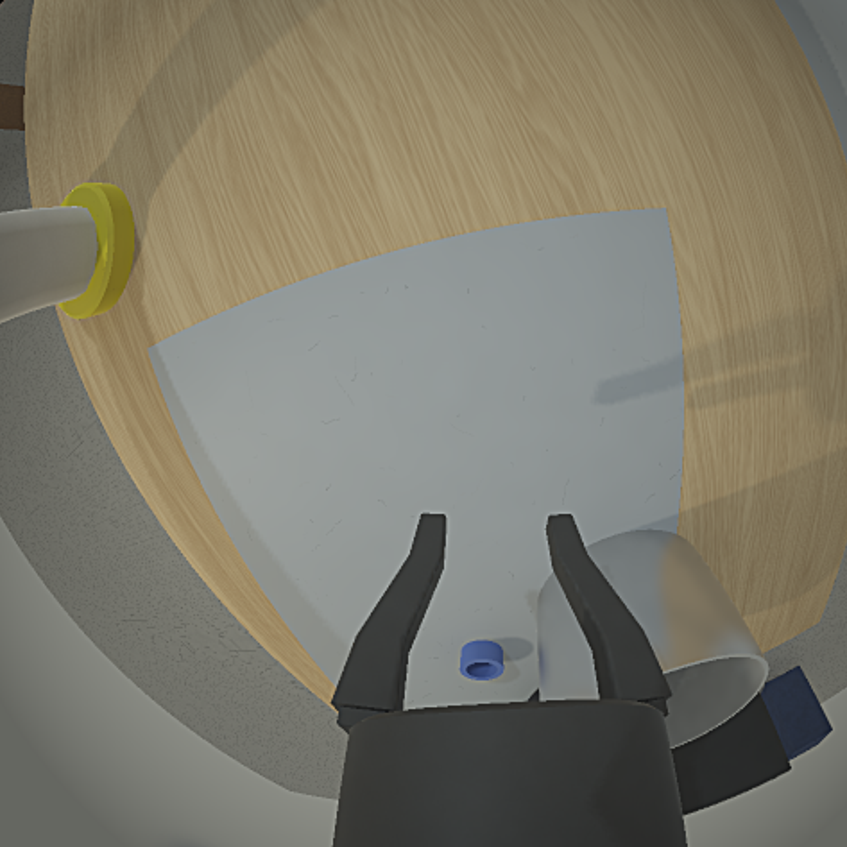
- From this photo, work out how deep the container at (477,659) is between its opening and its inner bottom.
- 1.5 centimeters
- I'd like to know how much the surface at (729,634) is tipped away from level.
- 89°
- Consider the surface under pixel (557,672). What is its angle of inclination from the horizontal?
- 89°
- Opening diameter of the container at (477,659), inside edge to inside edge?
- 2.3 centimeters
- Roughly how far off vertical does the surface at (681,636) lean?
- 0°
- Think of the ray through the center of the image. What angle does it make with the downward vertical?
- 24°
